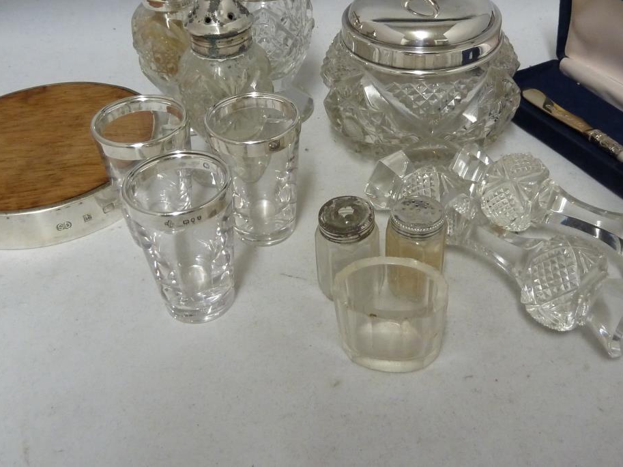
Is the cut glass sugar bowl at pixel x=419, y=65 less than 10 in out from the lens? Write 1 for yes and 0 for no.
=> 0
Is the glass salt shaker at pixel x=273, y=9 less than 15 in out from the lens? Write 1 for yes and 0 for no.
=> 0
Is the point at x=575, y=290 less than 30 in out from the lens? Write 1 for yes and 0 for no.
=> 1
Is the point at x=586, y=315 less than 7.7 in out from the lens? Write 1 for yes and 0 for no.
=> 0
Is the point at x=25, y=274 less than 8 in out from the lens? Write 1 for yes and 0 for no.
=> 0
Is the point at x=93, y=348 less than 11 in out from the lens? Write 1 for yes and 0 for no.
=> 0
